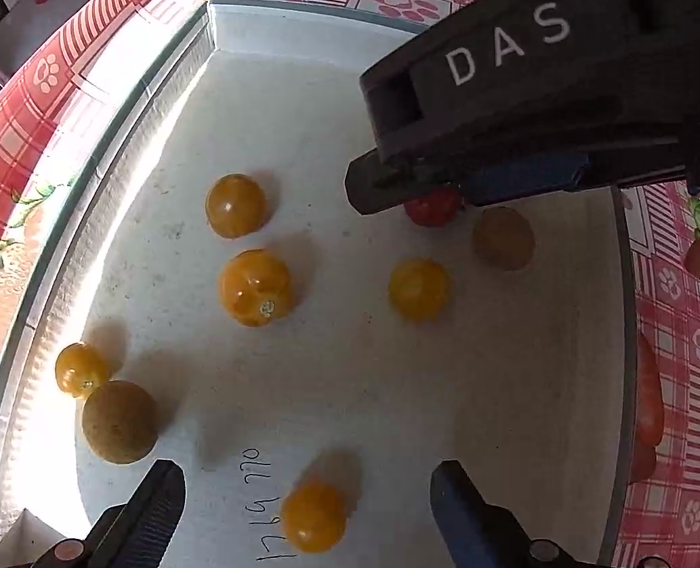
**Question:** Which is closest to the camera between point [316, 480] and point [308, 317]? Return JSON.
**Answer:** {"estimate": "point [316, 480]"}

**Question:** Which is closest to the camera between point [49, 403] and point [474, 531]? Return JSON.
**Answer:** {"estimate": "point [474, 531]"}

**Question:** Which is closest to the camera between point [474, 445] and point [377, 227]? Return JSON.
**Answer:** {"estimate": "point [474, 445]"}

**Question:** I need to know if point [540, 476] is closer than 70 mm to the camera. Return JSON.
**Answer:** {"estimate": false}

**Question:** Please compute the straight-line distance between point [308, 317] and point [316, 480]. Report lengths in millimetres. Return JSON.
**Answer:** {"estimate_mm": 57}

